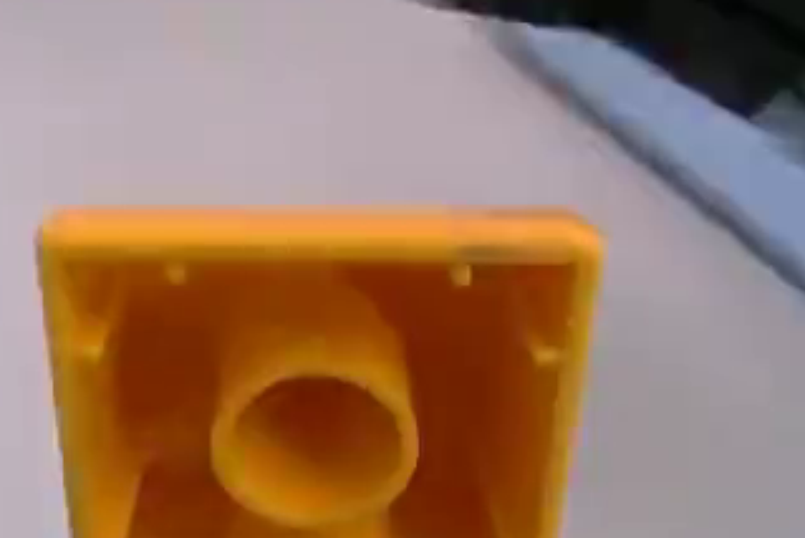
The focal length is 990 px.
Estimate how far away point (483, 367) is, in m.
0.071
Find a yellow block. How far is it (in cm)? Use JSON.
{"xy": [316, 407], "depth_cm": 7.2}
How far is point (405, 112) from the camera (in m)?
0.527
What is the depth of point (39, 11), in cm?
48.8
